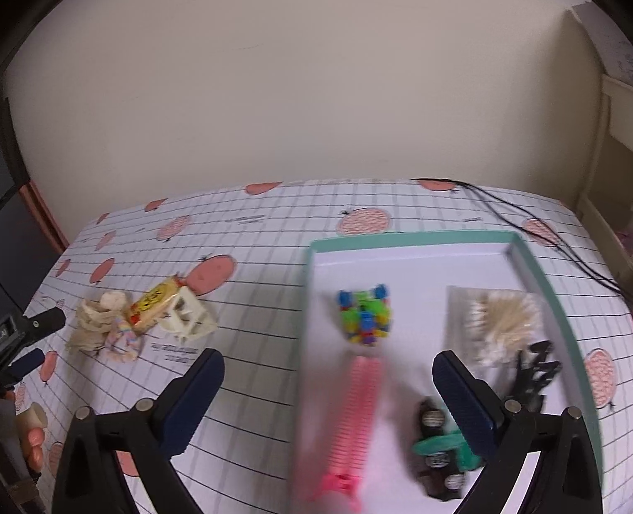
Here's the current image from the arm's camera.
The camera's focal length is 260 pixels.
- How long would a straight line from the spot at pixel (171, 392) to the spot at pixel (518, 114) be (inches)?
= 21
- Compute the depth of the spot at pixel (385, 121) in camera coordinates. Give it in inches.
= 14
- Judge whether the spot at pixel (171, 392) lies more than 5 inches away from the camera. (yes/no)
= no
